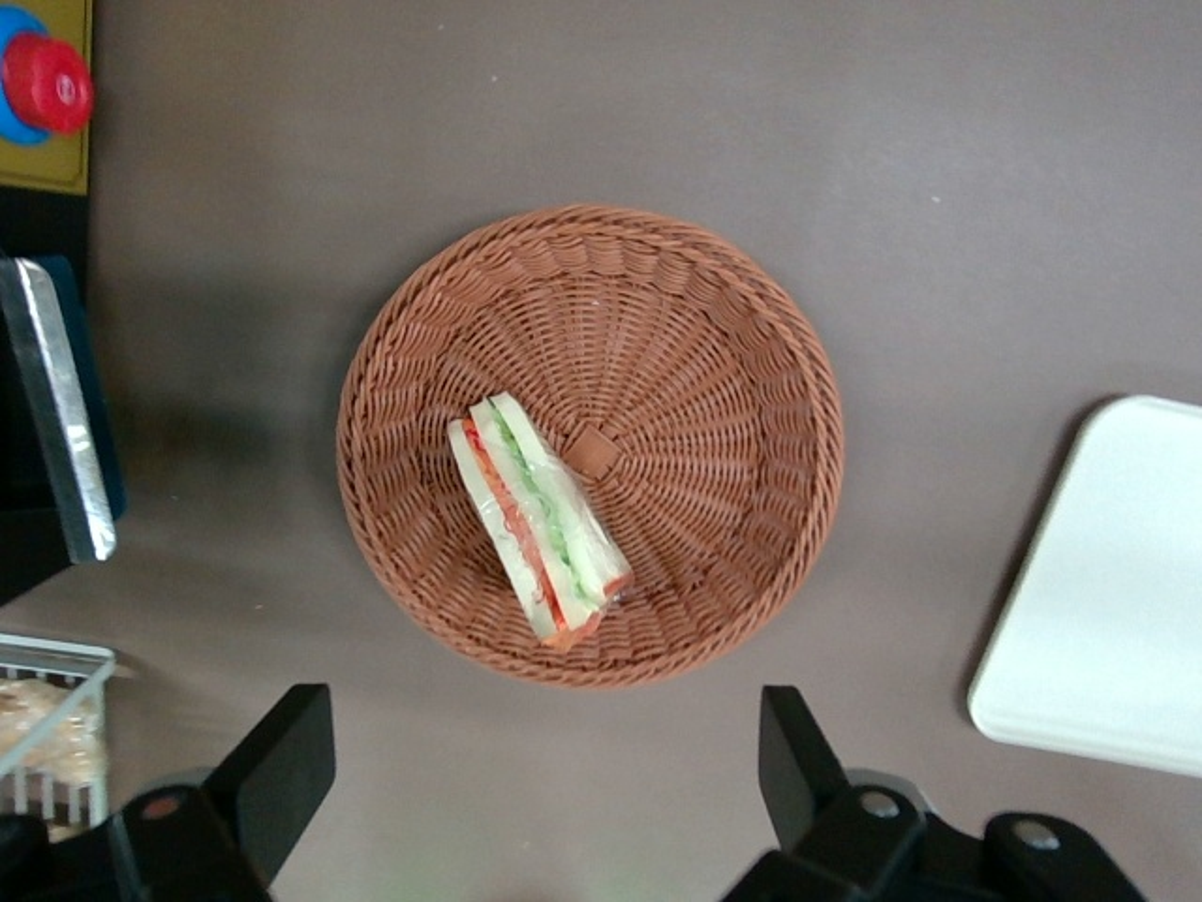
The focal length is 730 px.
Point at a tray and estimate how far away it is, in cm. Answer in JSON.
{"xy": [1109, 585], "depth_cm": 51.1}
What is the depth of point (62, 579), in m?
0.499
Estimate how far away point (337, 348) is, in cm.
45.5
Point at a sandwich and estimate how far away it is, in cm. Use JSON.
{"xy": [539, 517], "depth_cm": 40.1}
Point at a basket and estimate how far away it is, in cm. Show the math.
Position in the image: (714, 339)
Endpoints: (337, 447), (844, 447)
Span in the image = 844 - 337 = 507 px
Real span ≈ 29.4 cm
Distance from the camera = focal length × real span / span in the image = 730 × 29.4 / 507 = 42.3 cm
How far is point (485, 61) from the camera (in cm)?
40.8
